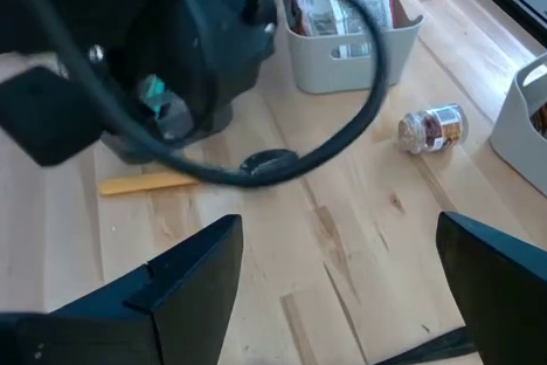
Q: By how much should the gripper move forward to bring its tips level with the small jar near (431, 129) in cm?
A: ~24.8 centimetres
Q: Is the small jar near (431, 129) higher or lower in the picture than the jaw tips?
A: Higher
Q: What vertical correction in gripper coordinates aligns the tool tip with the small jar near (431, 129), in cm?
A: Down 3.3 centimetres
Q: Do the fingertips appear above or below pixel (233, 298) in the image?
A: Above
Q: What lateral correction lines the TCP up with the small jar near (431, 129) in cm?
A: Right 10.0 centimetres
